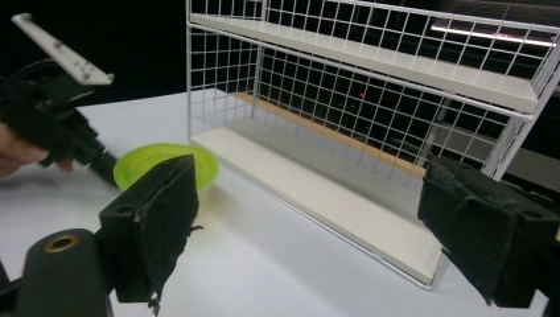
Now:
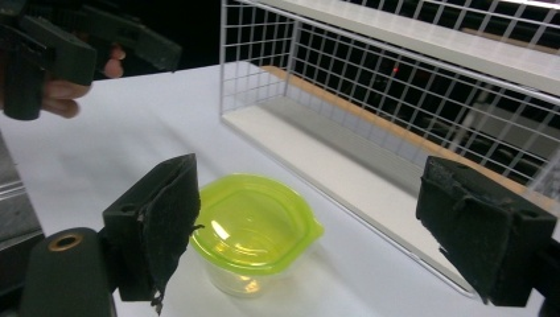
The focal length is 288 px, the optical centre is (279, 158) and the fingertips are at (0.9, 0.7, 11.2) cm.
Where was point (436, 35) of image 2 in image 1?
[400, 59]
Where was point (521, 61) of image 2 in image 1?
[476, 80]
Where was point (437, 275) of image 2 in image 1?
[397, 272]
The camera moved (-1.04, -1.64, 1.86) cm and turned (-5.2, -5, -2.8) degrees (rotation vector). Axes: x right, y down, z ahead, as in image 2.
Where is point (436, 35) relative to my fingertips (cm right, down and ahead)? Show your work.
In image 1: (400, 59)
Lens distortion: small
Without the rotation = (400, 59) rotated by (5.2, 5, 2.8) degrees = (442, 31)
Parallax in x = 442 - 436 = 6 px, too small to triangulate
Depth by eye ≈ 27.6 cm
Right of the camera ≈ 15.2 cm
Down from the camera ≈ -11.9 cm
From the fingertips = (right, down, depth) - fingertips = (15.2, -11.9, 27.6) - (0.9, 0.7, 11.2) = (14.3, -12.6, 16.4) cm
Between the fingers? no
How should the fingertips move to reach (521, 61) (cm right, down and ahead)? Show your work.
In image 1: (476, 80)
Lens distortion: small
Without the rotation = (476, 80) rotated by (5.2, 5, 2.8) degrees = (527, 56)
Parallax in x = 527 - 521 = 6 px, too small to triangulate
Depth by eye ≈ 22.7 cm
Right of the camera = (x - centre x) × depth / focal length = (521 - 279) × 22.7 / 288 = 19.1 cm
Down from the camera = (y - centre y) × depth / focal length = (61 - 158) × 22.7 / 288 = -7.6 cm
From the fingertips = (right, down, depth) - fingertips = (19.1, -7.6, 22.7) - (0.9, 0.7, 11.2) = (18.2, -8.3, 11.5) cm
Between the fingers? no
